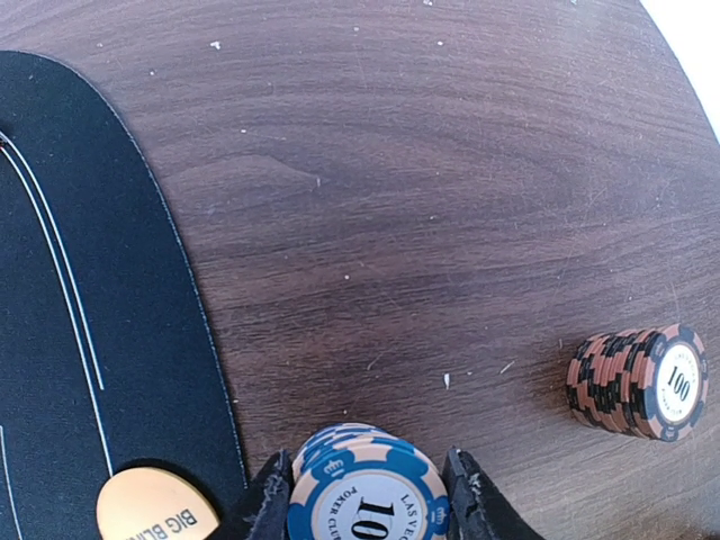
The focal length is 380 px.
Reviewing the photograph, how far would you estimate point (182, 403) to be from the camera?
0.110 metres

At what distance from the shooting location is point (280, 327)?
123 millimetres

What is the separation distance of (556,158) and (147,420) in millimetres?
195

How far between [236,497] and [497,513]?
0.086 m

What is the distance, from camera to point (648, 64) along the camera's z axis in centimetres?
19.0

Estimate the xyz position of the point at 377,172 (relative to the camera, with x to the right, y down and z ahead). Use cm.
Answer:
(0.4, -3.5, 14.0)

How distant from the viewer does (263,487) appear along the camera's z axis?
0.072 metres

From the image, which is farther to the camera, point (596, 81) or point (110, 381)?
point (596, 81)

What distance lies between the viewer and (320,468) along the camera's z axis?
0.080 m

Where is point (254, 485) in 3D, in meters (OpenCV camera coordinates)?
(-0.025, 0.049, 0.073)

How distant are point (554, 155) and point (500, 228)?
51 millimetres

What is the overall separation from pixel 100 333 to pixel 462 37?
0.207 m

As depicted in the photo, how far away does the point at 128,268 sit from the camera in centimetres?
11.8

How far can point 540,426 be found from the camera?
0.411ft

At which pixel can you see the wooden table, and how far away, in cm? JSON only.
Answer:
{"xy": [428, 224], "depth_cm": 13.8}

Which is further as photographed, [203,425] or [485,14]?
[485,14]

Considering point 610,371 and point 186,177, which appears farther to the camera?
point 186,177

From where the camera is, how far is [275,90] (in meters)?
0.144
